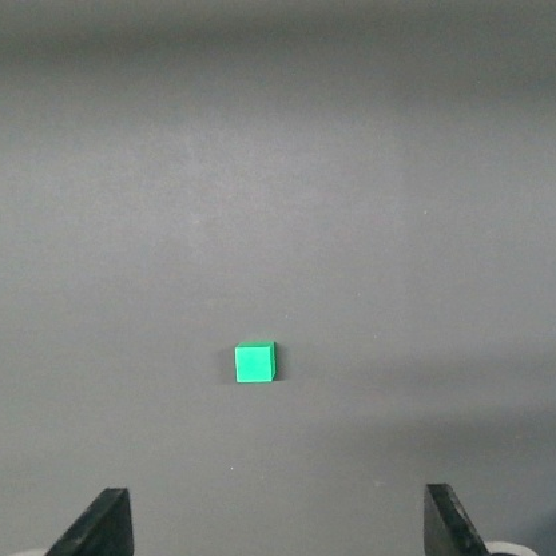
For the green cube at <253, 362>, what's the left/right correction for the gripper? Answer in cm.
Close to 5.1 cm left.
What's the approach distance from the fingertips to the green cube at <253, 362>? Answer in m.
Approx. 0.365 m.
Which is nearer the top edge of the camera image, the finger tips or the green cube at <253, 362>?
The green cube at <253, 362> is nearer the top of the camera image than the finger tips.
